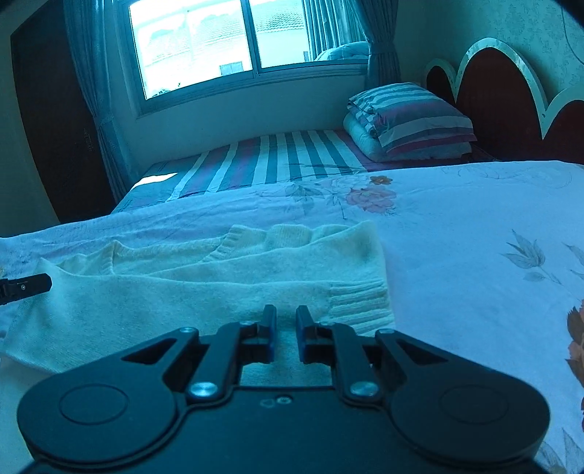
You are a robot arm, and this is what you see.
**How far away does the point at (201, 45) sit from the point where this was shot?**
I'd estimate 141.9 cm.

**how far away is the point at (297, 48) from the camera in this shot**
It's about 240.6 cm away.

**What depth does the camera see the point at (166, 146) at?**
It's 168.7 cm away.

**distance camera the point at (394, 171)**
It's roughly 35.7 cm from the lens.

**how far apart the point at (166, 146) and the point at (297, 48)**
Somewhere around 191.7 cm.

**What's the distance from my viewpoint to the point at (377, 126)?**
It's roughly 108.9 cm from the lens.

**Depth estimate for the point at (226, 224), please.**
It's roughly 30.2 cm from the lens.

**Estimate the true distance between the point at (382, 445) and the point at (201, 45).**
Somewhere around 207.7 cm.

